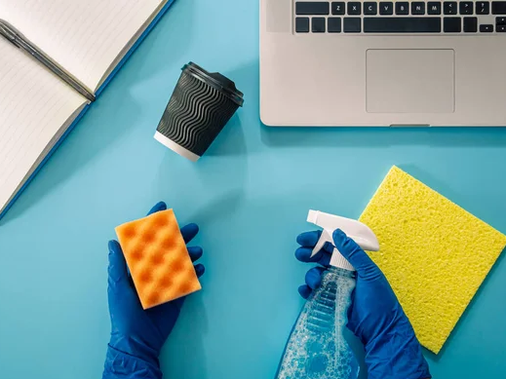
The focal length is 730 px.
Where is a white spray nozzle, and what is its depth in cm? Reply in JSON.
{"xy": [348, 229], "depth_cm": 82.3}
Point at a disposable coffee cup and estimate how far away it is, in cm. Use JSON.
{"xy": [197, 111], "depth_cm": 81.4}
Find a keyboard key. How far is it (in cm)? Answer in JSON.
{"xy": [403, 24], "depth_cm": 84.5}
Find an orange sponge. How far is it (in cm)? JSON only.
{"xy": [158, 258], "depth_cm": 82.7}
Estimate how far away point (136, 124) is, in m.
0.885
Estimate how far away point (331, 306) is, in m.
0.865
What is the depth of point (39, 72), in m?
0.851
